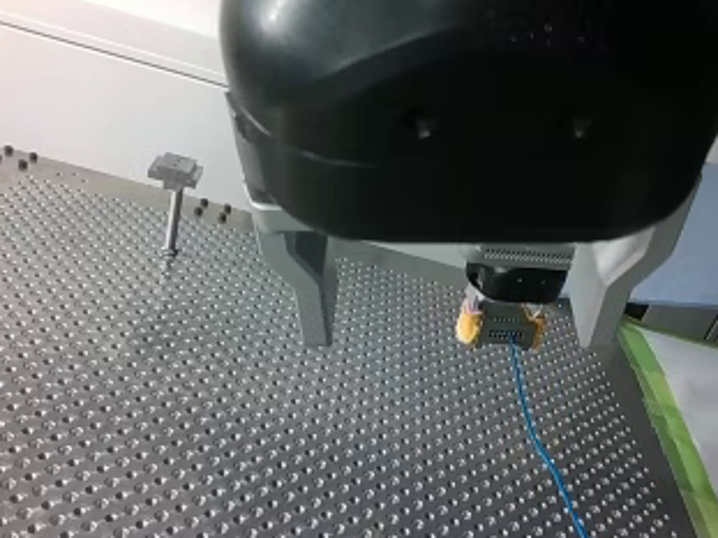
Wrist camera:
Which one is more in the foreground, the white wall near (26, 100) or the spot at pixel (705, 289)? -> spot at pixel (705, 289)
How far does the spot at pixel (571, 525) lie from the point of view of this shot in mm? Roughly is fine. -> 563
Which is nearer in depth, the spot at pixel (33, 232) or the spot at pixel (31, 442)? -> spot at pixel (31, 442)
Looking at this photo, is the spot at pixel (139, 174) or the spot at pixel (139, 375) farther from where the picture was taken? -> spot at pixel (139, 174)
Give the depth of the spot at pixel (190, 395) relative to the camera. [mm] Roughly is fine. -> 590
